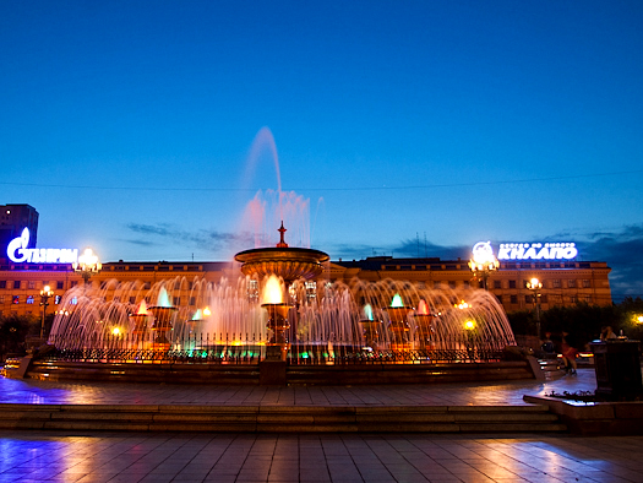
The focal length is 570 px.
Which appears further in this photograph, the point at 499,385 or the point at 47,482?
the point at 499,385

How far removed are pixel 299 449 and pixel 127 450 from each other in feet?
9.79

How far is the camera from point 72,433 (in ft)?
38.1

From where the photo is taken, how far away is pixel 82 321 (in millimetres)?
52023

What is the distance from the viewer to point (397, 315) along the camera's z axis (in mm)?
32740

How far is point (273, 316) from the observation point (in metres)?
22.9

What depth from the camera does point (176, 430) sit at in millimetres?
12011

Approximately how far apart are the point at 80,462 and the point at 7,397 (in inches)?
286

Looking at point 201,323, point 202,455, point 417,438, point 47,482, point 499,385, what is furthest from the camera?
point 201,323

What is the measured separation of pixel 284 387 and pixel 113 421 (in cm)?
679

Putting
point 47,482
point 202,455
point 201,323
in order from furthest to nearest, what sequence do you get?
point 201,323 > point 202,455 > point 47,482

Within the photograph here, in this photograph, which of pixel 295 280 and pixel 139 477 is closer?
pixel 139 477

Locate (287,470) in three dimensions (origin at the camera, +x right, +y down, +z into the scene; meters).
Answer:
(-0.56, 3.37, 8.79)

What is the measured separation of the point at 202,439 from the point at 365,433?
326 cm

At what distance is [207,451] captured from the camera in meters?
10.1

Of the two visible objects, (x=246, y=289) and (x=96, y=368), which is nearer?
(x=96, y=368)

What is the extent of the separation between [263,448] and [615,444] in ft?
20.8

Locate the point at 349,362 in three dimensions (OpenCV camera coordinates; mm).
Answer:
(911, 4373, 21459)

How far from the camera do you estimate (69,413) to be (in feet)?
40.3

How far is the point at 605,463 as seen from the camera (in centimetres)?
945

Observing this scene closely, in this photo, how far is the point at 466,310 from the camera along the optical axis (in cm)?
6275

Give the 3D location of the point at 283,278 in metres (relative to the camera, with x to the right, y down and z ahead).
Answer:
(-1.70, 1.57, 24.13)

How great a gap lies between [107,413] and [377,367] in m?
9.72
